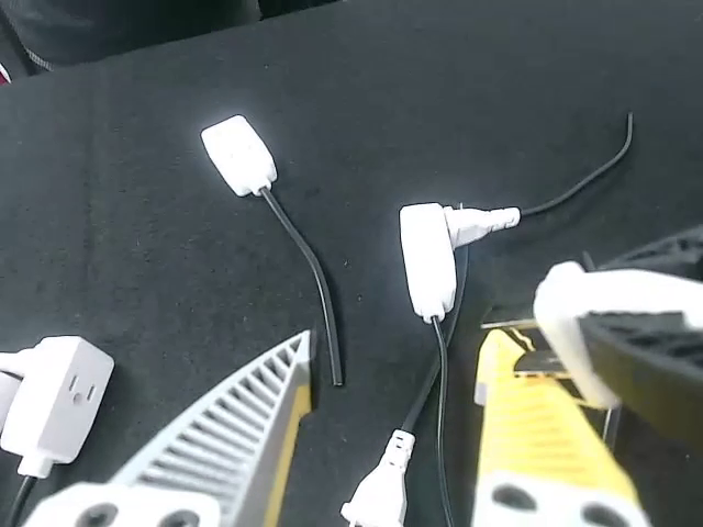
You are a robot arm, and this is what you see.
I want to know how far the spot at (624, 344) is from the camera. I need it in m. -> Depth: 0.092 m.
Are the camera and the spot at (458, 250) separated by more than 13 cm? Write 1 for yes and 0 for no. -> 1
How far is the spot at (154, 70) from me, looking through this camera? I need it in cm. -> Roughly 39.2 cm.
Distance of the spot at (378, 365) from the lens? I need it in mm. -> Close to 235 mm.
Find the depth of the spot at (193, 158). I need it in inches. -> 13.0 in or so.
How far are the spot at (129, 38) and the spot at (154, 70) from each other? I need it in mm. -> Close to 293 mm.
